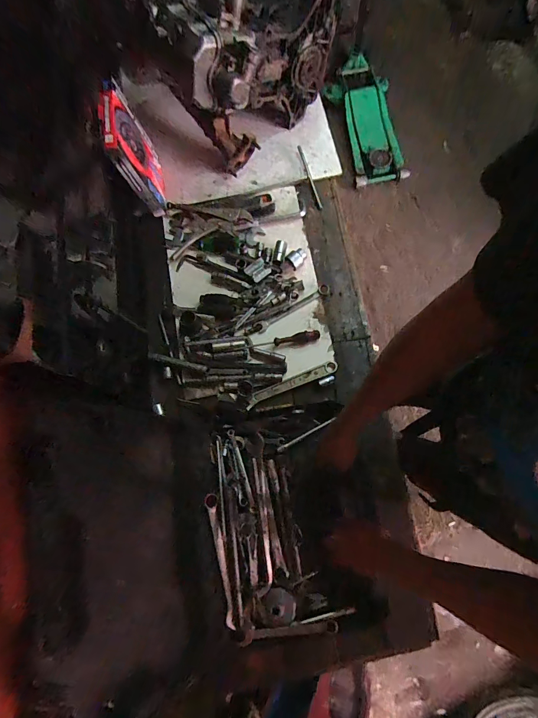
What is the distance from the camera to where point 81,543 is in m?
0.556

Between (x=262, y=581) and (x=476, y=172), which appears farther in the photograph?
(x=476, y=172)

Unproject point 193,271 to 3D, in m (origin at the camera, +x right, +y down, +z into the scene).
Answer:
(-0.186, -0.216, 0.913)

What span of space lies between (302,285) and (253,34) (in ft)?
1.649

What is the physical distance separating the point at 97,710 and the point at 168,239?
928mm

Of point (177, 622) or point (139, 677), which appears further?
point (177, 622)

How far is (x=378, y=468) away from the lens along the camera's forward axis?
722mm

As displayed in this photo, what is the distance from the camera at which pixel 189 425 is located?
75.3cm

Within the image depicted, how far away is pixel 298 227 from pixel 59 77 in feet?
1.815

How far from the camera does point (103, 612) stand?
0.519 meters

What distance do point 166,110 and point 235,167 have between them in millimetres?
251

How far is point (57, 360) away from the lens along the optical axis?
71.2cm

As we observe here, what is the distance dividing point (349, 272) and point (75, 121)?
67.9cm

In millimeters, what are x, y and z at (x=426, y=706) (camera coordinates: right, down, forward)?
(575, 1266, 1128)

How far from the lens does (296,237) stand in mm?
920

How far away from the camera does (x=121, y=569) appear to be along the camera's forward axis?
1.878 ft

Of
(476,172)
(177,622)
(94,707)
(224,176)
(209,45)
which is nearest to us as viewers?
(94,707)

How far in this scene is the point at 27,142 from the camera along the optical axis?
2.635ft

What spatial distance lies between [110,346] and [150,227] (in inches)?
14.18

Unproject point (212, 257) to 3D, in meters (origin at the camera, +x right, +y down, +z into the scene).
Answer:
(-0.138, -0.251, 0.914)

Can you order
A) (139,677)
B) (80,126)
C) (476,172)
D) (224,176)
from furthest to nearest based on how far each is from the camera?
1. (476,172)
2. (224,176)
3. (80,126)
4. (139,677)

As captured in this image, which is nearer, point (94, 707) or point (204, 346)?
point (94, 707)

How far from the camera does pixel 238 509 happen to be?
690 millimetres
